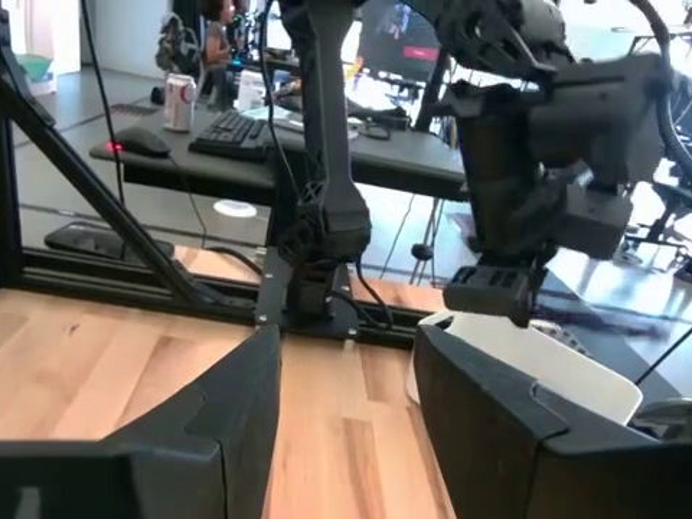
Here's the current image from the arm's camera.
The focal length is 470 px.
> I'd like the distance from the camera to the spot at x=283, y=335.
Roughly 557 millimeters
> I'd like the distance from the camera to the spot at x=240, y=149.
Roughly 941 millimeters
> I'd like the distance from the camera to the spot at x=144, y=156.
Roughly 841 millimeters
